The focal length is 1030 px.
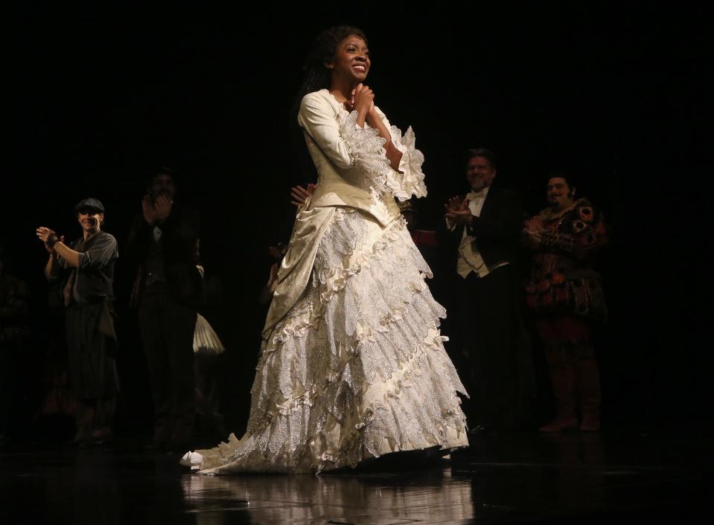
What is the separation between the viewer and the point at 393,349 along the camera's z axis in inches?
128

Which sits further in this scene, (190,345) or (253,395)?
(190,345)

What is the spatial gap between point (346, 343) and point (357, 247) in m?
0.32

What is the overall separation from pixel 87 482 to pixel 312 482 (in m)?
0.76

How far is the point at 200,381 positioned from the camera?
17.5 ft

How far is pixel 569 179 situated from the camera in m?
5.18

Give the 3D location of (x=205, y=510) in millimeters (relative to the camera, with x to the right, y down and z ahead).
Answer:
(-364, 598, 2479)

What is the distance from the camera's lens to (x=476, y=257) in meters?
5.13

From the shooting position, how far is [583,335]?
4934 mm

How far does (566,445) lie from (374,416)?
4.06ft

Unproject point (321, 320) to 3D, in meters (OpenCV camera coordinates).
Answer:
(-0.12, 0.19, 3.33)

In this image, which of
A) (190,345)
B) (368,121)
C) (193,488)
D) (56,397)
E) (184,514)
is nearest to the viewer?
(184,514)

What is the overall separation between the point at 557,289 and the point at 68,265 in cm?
249

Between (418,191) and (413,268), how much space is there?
0.31 m

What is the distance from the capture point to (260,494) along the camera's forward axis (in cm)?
278

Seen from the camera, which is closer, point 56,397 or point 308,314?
point 308,314

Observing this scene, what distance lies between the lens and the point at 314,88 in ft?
11.8

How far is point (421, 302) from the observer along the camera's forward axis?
11.1ft

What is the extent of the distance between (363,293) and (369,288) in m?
0.03

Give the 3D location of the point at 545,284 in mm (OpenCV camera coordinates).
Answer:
(905, 105, 4945)

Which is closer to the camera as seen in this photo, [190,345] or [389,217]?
[389,217]

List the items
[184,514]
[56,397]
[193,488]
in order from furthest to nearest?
[56,397] > [193,488] > [184,514]

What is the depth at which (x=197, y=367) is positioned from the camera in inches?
210
